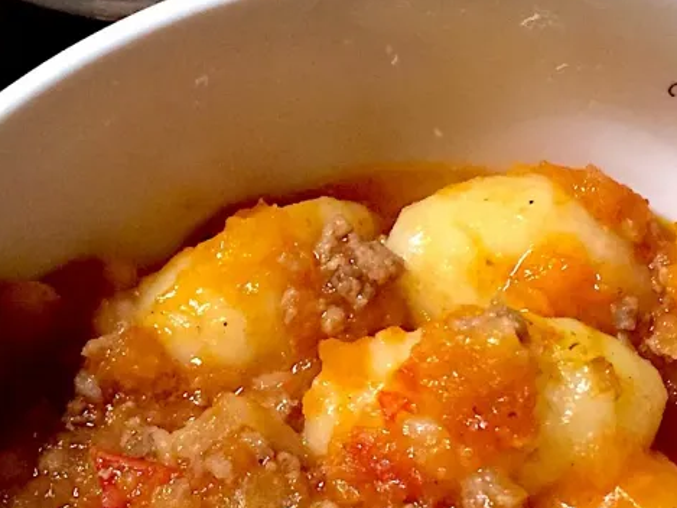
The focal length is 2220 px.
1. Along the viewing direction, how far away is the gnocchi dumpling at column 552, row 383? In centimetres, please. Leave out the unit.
25.6
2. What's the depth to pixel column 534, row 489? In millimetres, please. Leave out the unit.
257
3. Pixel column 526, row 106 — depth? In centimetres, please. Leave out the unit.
28.9
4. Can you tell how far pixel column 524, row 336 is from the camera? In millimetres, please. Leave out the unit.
255
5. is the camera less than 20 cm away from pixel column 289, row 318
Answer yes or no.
No
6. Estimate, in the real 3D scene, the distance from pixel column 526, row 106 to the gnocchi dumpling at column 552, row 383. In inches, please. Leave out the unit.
1.8
